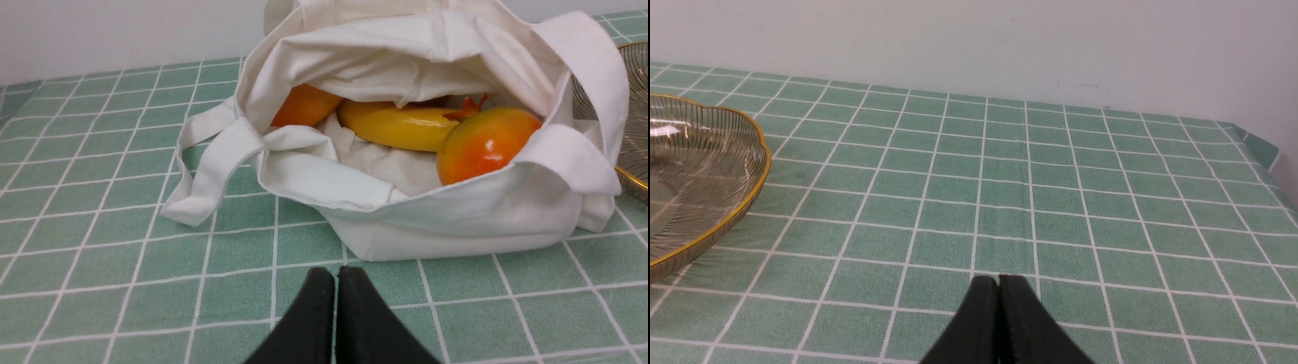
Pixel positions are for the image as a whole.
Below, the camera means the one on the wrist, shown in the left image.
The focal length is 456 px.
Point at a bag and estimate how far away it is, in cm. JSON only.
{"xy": [455, 222], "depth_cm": 26.0}
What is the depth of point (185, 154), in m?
0.426
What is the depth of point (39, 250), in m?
0.354
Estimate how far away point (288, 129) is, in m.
0.324
